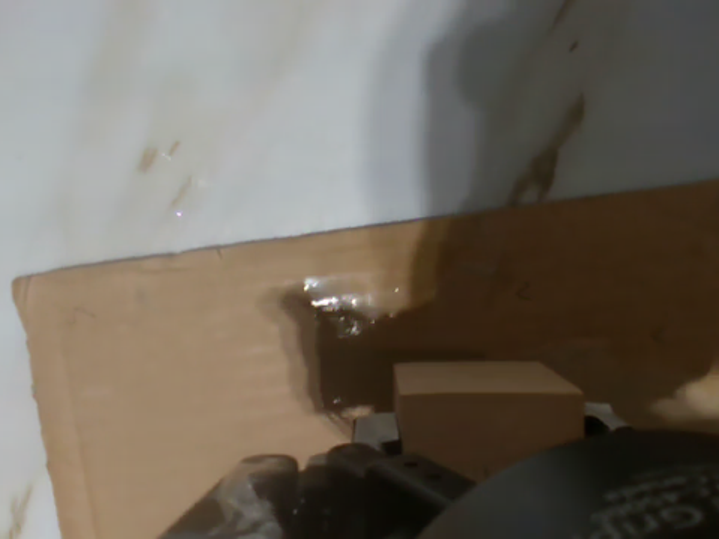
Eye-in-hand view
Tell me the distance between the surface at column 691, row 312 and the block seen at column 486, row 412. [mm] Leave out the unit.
124
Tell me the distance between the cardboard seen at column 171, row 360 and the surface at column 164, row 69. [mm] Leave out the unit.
105
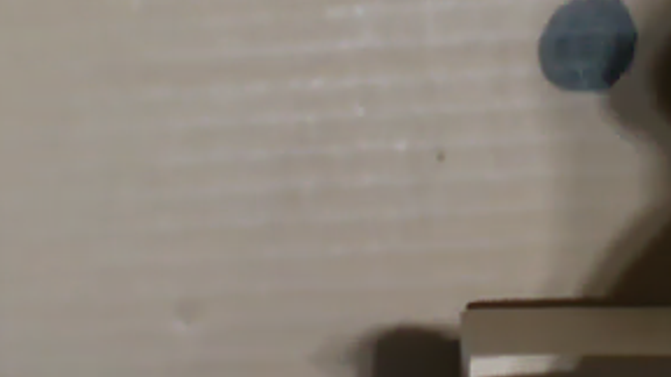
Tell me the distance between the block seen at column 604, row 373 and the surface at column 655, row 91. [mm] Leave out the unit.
91
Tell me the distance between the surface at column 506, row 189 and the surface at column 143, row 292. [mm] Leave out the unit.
89
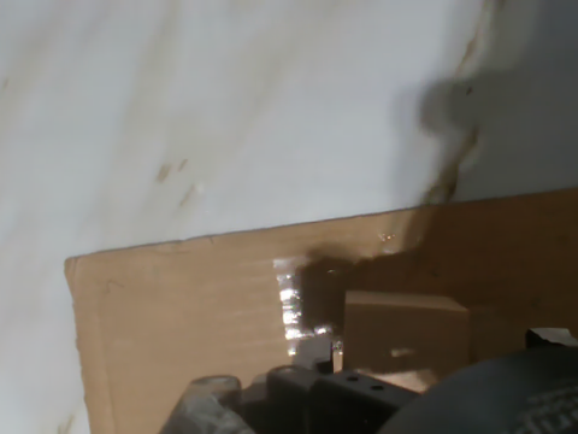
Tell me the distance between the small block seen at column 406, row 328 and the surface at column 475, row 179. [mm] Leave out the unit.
92
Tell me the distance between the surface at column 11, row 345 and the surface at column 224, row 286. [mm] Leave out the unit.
115
